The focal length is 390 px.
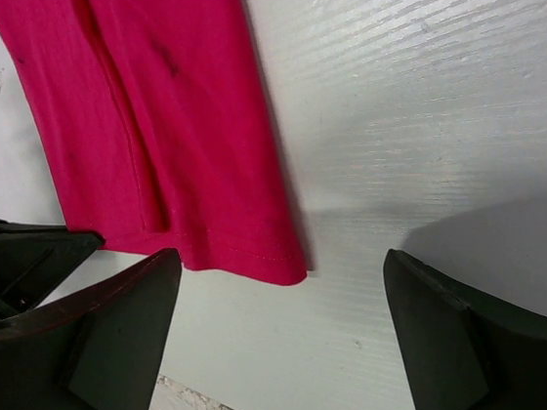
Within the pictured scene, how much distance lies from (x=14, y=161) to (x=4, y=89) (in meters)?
0.083

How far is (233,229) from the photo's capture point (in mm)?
189

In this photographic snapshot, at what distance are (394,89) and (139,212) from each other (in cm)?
17.8

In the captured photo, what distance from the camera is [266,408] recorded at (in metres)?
0.247

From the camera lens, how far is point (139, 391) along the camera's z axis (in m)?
0.108

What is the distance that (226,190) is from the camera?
7.13 inches

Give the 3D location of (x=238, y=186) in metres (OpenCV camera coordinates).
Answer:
(-0.016, -0.008, 0.175)

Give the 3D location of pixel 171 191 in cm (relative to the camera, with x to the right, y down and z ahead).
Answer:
(-5.4, -0.7, 20.4)

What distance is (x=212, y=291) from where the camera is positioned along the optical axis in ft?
0.784

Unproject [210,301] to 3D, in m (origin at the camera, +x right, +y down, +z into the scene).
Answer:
(-0.040, 0.061, 0.245)

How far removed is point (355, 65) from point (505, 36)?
45 millimetres

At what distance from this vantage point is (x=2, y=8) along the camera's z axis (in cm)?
25.4

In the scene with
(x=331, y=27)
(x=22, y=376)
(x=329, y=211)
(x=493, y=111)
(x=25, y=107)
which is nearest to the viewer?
(x=22, y=376)

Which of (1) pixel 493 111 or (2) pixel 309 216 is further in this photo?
(2) pixel 309 216

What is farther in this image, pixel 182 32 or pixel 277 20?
pixel 182 32

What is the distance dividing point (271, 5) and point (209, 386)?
0.261 m

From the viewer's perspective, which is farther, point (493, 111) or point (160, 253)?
point (160, 253)

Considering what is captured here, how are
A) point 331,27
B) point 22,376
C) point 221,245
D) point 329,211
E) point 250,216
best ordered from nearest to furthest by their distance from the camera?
point 22,376 → point 331,27 → point 329,211 → point 250,216 → point 221,245

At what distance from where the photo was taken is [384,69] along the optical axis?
12.2cm

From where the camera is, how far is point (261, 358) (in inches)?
9.09

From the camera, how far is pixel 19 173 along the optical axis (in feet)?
1.305

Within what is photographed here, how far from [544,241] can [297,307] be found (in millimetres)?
114

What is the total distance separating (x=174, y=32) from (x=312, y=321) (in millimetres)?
148
